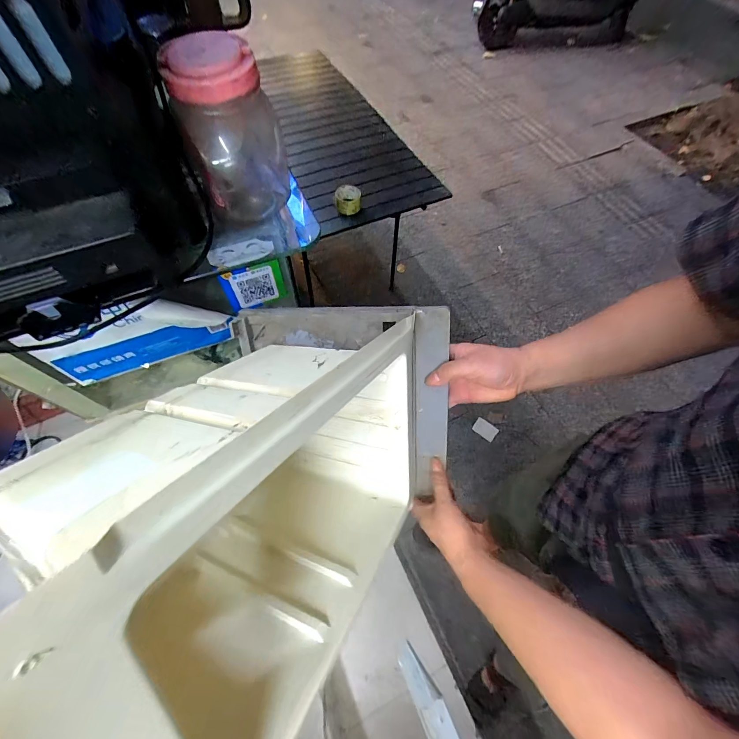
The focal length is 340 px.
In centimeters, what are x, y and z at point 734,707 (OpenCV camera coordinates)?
(25.9, 23.9, 24.3)

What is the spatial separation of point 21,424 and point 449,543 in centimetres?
147.4

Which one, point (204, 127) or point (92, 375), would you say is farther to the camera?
point (92, 375)

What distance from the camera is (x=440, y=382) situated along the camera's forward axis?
0.457 metres

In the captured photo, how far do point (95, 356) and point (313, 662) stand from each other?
572 mm

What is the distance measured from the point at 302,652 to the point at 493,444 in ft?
3.991

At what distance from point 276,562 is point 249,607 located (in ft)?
0.204

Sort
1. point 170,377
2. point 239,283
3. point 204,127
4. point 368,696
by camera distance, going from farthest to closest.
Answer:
point 368,696
point 170,377
point 239,283
point 204,127

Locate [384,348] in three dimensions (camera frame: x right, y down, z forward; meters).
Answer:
(0.015, -0.021, 0.350)

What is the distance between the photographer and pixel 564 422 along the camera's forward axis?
4.471 ft

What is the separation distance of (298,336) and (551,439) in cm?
126.7

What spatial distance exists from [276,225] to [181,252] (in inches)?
5.50

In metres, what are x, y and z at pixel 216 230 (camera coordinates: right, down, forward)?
(-0.220, -0.200, 0.493)

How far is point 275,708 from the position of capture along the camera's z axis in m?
0.295

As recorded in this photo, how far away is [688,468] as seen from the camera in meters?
0.283

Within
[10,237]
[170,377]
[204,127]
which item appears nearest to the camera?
[10,237]

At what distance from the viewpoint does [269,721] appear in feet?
0.941

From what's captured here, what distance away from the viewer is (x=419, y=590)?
1.159 meters

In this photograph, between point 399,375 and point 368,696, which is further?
point 368,696

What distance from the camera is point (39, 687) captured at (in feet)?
0.370

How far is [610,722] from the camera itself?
0.865 feet

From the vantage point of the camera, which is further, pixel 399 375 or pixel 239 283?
pixel 239 283

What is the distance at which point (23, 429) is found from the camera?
1184 mm
